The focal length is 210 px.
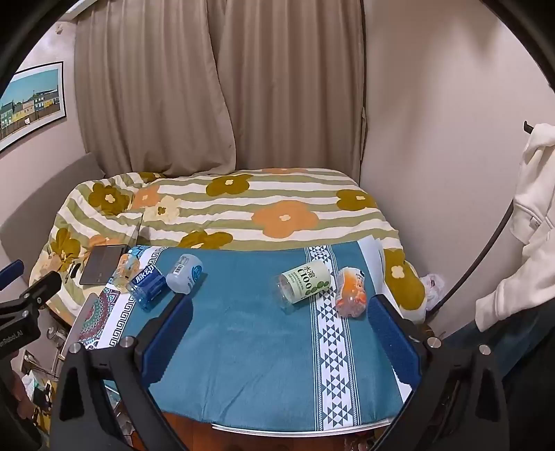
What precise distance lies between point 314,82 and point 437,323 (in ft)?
5.003

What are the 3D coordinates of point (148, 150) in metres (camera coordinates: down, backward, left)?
(-0.659, -1.315, 0.987)

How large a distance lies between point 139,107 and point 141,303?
4.905 ft

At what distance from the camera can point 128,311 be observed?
0.375m

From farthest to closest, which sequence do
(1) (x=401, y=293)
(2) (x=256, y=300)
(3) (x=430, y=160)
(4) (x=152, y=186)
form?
(4) (x=152, y=186) > (3) (x=430, y=160) > (1) (x=401, y=293) > (2) (x=256, y=300)

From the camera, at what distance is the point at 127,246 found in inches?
33.03

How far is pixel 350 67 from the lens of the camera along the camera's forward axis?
1044 mm

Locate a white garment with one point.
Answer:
(524, 225)

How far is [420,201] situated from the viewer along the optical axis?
828mm

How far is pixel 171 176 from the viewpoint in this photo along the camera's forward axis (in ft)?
4.748

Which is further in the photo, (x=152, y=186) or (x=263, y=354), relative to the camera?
(x=152, y=186)

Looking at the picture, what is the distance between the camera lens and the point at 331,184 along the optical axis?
1.206 metres

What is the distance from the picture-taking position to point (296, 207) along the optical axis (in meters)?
1.010

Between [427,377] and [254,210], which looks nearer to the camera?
[427,377]

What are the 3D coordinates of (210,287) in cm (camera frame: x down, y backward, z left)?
(11.2, -44.2, 14.9)

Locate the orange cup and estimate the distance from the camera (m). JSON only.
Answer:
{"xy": [350, 291], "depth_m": 0.353}

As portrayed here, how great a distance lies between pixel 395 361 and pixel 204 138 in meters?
1.495

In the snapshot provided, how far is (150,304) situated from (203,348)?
16.8 cm

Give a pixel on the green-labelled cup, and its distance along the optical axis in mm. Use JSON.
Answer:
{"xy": [304, 283], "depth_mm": 378}

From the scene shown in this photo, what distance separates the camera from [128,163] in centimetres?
131.9
